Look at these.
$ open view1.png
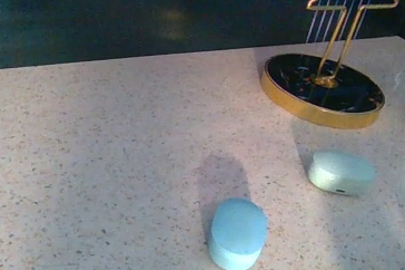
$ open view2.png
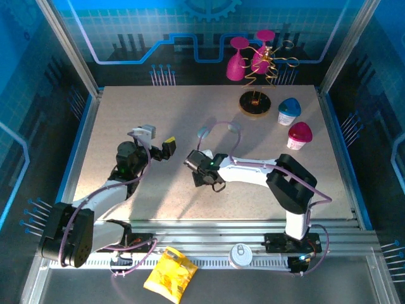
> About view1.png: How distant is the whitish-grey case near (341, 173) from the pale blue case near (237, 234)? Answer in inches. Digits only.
5.5
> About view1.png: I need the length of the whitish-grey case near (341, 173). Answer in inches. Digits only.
2.2
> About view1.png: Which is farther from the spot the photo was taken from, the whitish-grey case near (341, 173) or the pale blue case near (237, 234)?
whitish-grey case
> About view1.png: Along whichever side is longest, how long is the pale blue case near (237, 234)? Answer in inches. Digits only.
2.3
